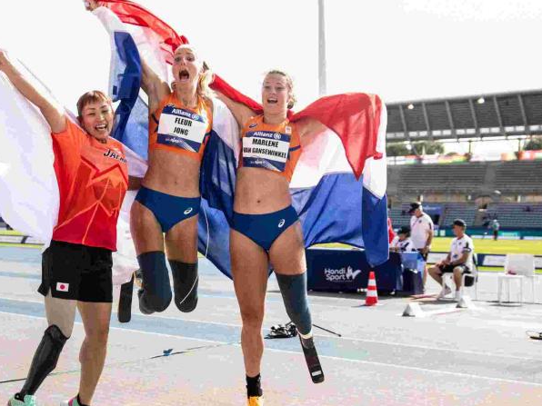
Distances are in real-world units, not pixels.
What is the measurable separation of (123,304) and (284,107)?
1743mm

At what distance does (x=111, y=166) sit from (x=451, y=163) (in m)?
73.1

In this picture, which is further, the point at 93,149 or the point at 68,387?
the point at 68,387

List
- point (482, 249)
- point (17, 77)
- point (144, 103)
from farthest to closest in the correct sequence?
point (482, 249) > point (144, 103) > point (17, 77)

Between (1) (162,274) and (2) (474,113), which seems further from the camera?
(2) (474,113)

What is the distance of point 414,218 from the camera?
17.2 m

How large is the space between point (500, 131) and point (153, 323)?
61619mm

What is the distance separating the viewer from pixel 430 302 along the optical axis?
15.2 metres

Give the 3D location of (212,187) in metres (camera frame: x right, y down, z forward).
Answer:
(-0.41, -0.11, 5.60)

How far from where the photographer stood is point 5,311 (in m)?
11.9

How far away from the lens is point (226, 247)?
592 centimetres

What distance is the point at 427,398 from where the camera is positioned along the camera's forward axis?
666cm

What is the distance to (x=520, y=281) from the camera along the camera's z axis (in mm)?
15580

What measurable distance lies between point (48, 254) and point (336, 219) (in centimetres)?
242

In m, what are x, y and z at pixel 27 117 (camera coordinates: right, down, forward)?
(-1.51, -0.53, 4.91)

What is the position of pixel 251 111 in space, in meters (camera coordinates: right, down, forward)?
(-0.14, -0.63, 5.60)

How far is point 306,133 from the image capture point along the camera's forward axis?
231 inches

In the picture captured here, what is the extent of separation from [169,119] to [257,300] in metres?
1.30

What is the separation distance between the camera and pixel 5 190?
4871mm

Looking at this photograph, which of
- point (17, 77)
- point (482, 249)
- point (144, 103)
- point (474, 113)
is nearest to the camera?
point (17, 77)

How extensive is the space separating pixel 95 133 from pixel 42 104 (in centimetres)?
37

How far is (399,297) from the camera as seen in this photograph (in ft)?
52.7
